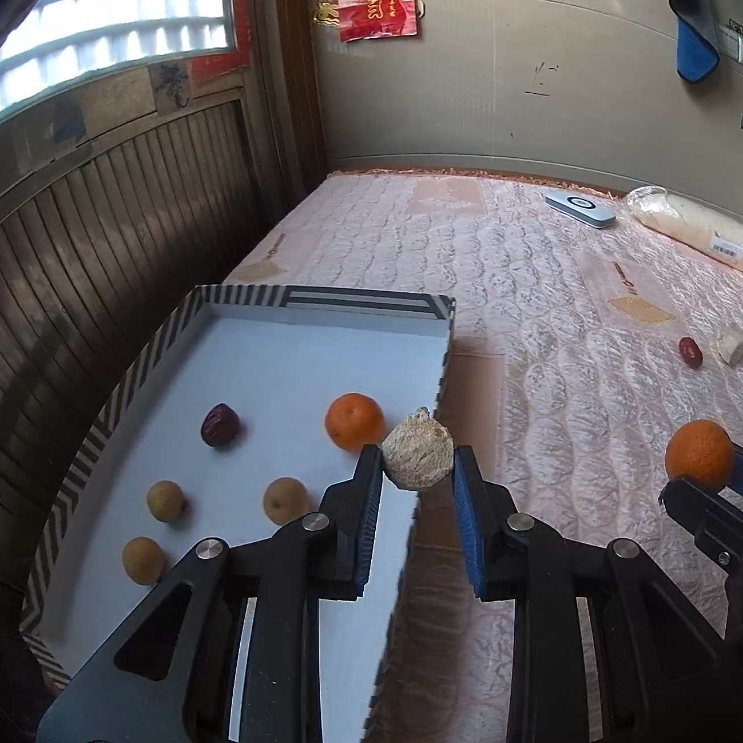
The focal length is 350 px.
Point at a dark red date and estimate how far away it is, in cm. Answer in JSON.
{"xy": [220, 426], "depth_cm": 18.8}
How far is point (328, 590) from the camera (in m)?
0.068
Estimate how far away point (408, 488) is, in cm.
11.4
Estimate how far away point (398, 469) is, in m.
0.113
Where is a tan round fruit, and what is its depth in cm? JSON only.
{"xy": [166, 501], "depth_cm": 15.1}
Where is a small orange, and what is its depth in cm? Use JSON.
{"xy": [354, 421], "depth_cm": 17.8}
